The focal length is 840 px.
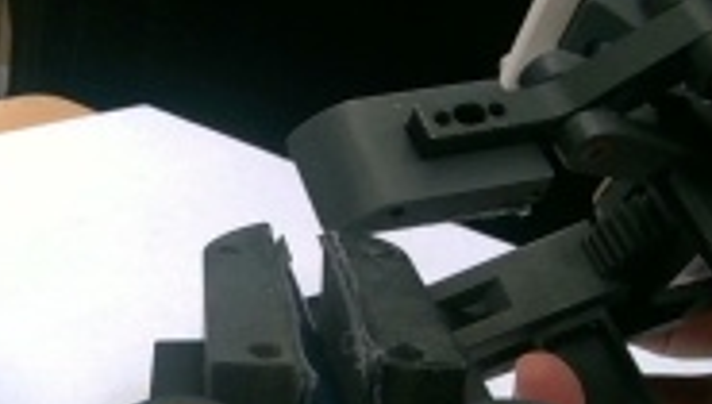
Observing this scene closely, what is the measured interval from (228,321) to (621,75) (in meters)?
0.103

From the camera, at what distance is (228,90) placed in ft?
4.217

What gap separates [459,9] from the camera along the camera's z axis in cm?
112.8

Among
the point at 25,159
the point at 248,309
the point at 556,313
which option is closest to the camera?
the point at 248,309

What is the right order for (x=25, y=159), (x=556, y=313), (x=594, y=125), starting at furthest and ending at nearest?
(x=25, y=159) → (x=556, y=313) → (x=594, y=125)

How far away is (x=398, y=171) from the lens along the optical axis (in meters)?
0.151

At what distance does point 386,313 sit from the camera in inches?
3.58

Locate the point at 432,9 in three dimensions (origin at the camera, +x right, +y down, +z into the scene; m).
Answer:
(0.093, -0.246, 1.142)

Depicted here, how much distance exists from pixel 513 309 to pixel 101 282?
21.7 centimetres

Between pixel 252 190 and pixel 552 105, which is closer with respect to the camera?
pixel 552 105

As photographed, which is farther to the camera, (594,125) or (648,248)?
(648,248)

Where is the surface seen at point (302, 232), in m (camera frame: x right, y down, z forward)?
(-0.030, 0.017, 0.459)

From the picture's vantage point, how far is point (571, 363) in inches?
7.54

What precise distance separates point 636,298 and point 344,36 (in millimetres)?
1026

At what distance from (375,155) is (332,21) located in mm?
1076

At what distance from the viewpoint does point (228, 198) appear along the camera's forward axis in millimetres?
481

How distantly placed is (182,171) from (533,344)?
0.344 m

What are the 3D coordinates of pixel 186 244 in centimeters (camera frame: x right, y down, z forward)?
(-8.5, 2.1, 41.3)

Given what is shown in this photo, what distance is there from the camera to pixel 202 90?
1308mm

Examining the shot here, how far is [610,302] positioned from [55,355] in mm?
198

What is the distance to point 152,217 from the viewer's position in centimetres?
43.2

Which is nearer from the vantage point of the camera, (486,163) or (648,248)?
(486,163)

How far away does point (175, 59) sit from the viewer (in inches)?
52.08
